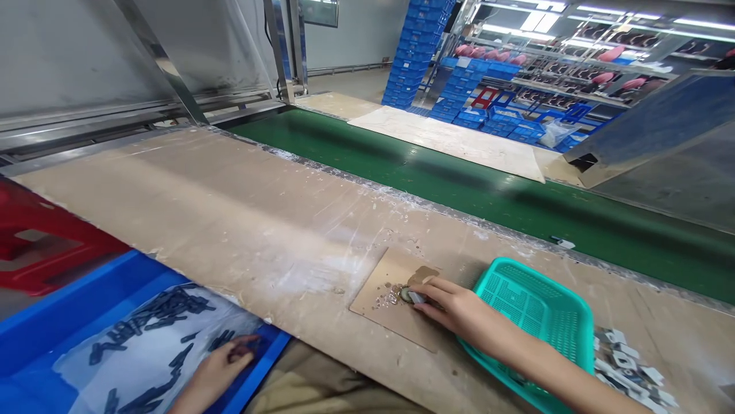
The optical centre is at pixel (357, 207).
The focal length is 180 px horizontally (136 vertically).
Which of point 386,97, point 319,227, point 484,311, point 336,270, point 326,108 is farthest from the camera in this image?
point 386,97

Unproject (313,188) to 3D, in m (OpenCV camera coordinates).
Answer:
(-0.112, -0.063, 0.464)

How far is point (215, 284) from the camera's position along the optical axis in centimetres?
28.9

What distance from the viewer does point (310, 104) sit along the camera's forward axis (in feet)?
2.852

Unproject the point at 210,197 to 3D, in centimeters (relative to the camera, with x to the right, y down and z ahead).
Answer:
(-32.1, -2.7, 39.9)

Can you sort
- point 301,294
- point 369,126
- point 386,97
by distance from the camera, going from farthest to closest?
point 386,97, point 369,126, point 301,294

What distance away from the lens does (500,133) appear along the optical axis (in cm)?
278.4

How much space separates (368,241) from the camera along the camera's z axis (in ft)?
1.240

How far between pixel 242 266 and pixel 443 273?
365mm

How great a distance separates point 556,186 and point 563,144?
388.0 centimetres

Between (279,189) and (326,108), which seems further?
(326,108)

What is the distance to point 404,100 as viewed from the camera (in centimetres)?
267.4

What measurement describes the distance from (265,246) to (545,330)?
515mm

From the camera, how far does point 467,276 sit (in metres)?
0.355

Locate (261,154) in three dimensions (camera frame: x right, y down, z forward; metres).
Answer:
(-0.282, -0.203, 0.534)

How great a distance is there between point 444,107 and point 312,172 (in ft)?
9.776

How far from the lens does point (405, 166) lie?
60.1 centimetres

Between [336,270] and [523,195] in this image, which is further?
[523,195]

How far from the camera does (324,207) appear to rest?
0.423m

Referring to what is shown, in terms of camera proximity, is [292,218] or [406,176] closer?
[292,218]

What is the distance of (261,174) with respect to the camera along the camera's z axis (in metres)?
0.473

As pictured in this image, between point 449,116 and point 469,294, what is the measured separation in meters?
3.279

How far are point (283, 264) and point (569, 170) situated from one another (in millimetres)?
1203
